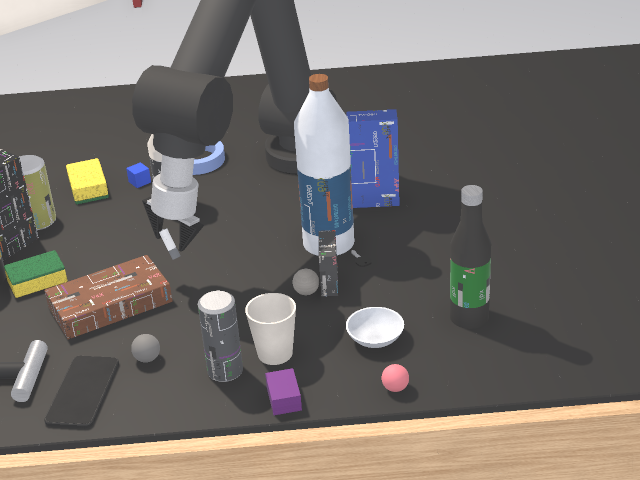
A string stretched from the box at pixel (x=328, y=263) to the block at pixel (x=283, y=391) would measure 0.9 feet.
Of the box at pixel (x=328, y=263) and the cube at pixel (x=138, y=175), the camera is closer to the box.
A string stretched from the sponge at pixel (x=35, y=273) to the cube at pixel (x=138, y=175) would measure 1.1 feet.
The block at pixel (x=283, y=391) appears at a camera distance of 5.4 feet.
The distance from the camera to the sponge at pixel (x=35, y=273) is 6.3 feet.
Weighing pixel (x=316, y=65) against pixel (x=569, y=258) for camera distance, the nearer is pixel (x=569, y=258).
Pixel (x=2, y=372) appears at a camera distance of 5.7 feet.
